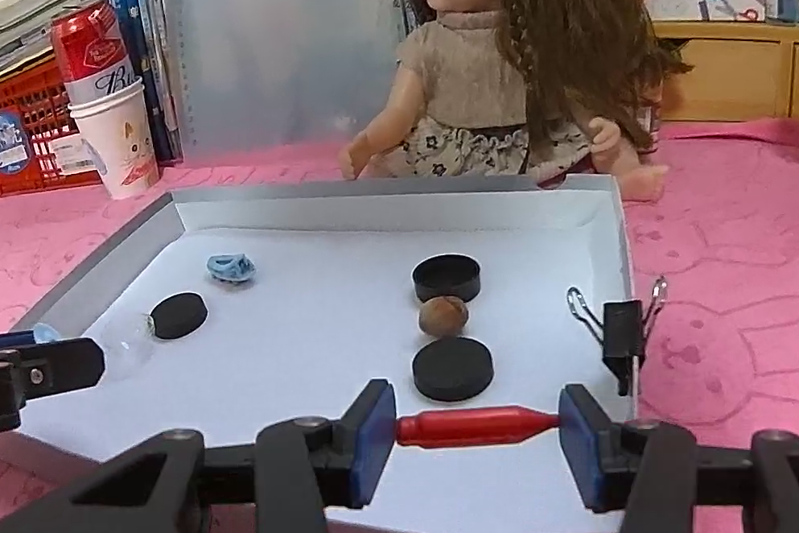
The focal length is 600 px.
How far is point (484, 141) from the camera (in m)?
0.407
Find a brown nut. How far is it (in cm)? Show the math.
Location: (444, 317)
Endpoints: (418, 317), (467, 317)
Size in the image = 467 - 418 = 49 px
Actual size ≈ 2.2 cm
Depth = focal length · actual size / size in the image = 600 · 2.2 / 49 = 26.9 cm
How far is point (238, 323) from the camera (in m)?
0.296
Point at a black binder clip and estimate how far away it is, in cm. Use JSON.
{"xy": [623, 332], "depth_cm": 21.3}
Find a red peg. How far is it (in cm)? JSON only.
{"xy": [475, 427], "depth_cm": 14.0}
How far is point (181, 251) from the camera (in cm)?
36.7
